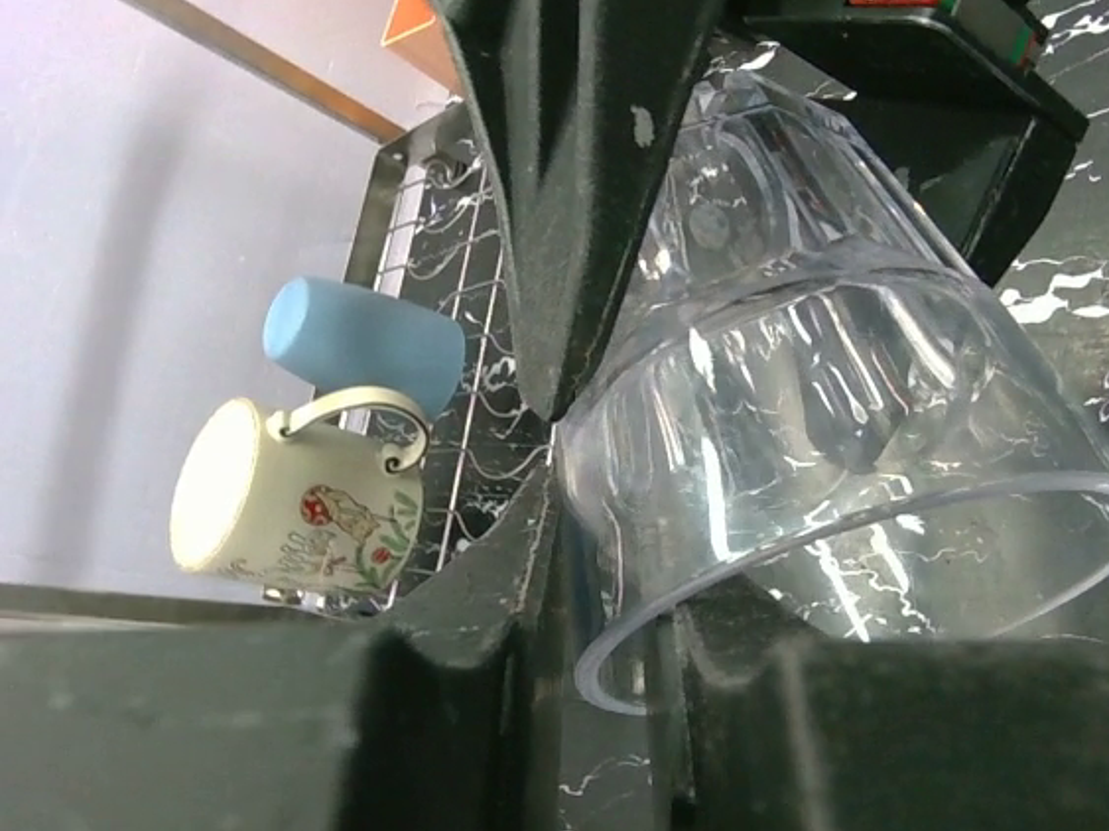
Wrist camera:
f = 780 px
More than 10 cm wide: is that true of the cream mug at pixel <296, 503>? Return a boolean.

true

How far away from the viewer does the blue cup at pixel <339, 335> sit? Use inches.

About 18 in from the camera.

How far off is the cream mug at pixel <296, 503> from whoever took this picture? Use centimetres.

Roughly 42 cm.

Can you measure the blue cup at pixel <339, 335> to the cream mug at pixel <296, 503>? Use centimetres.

The distance is about 10 cm.

